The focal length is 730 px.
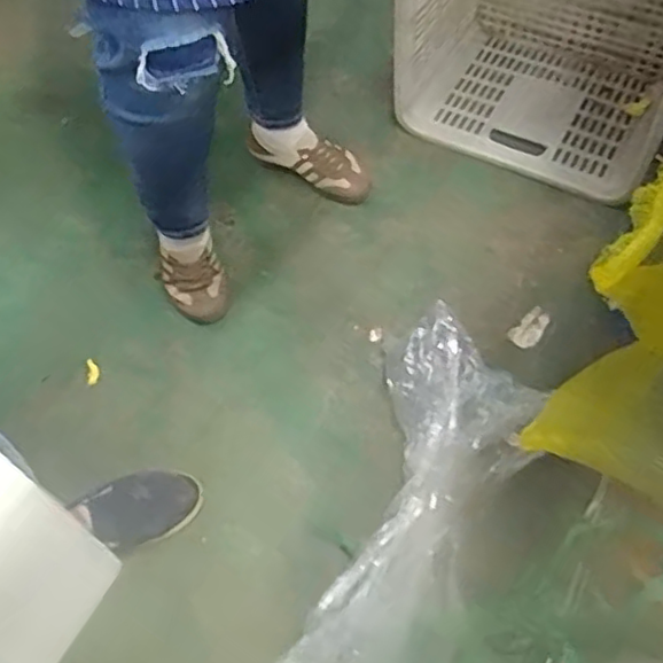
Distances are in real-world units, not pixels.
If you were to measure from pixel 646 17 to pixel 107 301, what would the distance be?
108.7cm

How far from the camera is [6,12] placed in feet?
5.810

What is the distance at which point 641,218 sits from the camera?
64.0cm

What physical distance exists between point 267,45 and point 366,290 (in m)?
0.440

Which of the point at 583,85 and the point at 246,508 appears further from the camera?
the point at 583,85

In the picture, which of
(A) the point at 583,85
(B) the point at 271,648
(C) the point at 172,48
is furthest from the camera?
(A) the point at 583,85

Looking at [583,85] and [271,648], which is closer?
[271,648]

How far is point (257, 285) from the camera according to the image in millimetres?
1182

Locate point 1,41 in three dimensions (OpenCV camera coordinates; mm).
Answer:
(-818, -714, 1716)

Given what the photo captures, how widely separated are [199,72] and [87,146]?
2.527 ft

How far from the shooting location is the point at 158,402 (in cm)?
109.6

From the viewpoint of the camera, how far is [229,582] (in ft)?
3.219

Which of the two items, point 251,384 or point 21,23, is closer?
point 251,384

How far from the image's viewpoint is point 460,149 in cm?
132.0

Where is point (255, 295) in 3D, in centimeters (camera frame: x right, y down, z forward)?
(-12.2, -6.0, 117.2)

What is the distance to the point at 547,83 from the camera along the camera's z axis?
1383 millimetres

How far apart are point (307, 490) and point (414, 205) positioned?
1.718 ft

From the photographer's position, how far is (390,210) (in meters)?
1.249

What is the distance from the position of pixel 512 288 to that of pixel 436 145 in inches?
13.33

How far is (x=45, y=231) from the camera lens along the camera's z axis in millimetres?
1288

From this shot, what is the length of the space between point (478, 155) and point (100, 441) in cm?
80.0

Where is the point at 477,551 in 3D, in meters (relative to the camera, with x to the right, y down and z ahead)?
(0.179, 0.265, 0.959)

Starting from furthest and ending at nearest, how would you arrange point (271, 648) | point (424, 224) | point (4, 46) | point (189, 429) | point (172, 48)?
point (4, 46) → point (424, 224) → point (189, 429) → point (271, 648) → point (172, 48)
